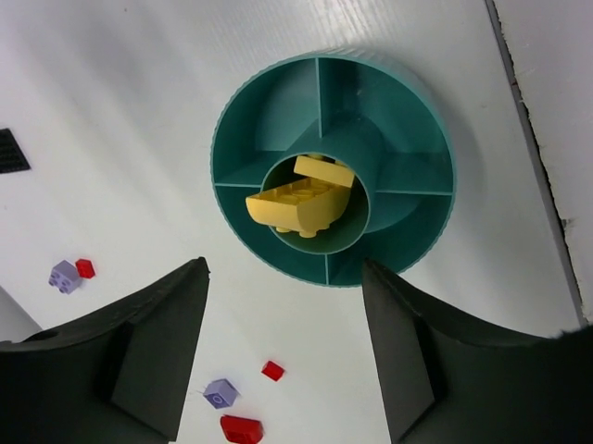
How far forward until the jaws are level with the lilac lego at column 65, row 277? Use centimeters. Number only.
16.3
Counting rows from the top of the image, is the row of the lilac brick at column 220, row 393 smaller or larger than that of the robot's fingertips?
larger
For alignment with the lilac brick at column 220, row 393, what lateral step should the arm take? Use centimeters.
left by 10.0
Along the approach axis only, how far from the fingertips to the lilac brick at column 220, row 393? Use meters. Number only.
0.057
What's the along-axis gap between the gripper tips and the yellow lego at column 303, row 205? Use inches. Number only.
1.6
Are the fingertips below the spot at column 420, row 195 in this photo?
yes
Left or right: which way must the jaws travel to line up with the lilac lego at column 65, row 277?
left
